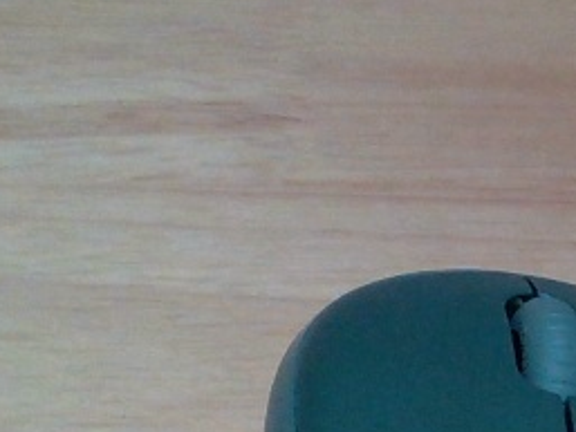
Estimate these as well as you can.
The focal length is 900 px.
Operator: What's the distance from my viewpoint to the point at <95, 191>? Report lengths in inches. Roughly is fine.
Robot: 6 inches
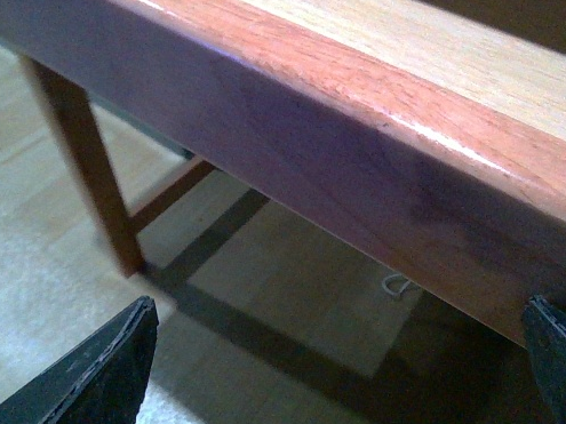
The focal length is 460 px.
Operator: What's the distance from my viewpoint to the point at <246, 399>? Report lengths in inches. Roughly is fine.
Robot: 30 inches
